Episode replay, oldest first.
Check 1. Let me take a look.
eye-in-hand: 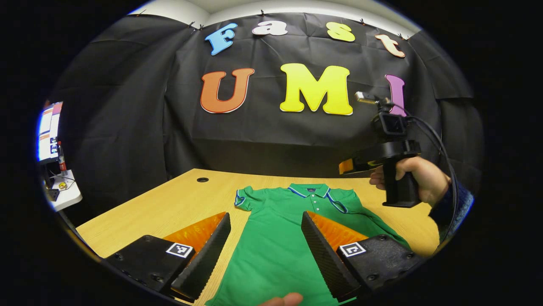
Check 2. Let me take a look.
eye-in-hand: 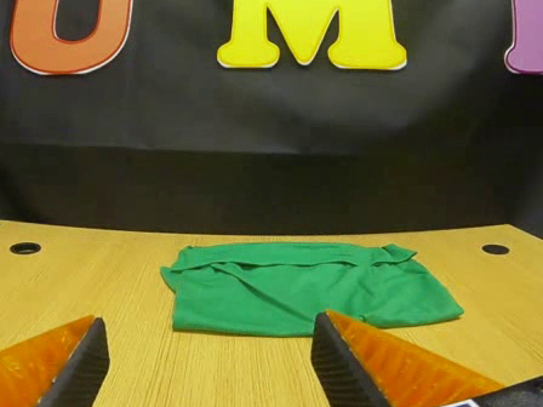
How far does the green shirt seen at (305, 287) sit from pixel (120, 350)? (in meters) 0.254
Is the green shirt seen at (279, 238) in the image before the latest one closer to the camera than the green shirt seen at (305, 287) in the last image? yes
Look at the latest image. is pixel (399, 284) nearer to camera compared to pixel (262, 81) yes
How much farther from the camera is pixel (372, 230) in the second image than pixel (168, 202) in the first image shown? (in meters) 0.417
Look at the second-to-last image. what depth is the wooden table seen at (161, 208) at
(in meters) 0.282
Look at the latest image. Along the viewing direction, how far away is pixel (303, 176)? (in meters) 0.695
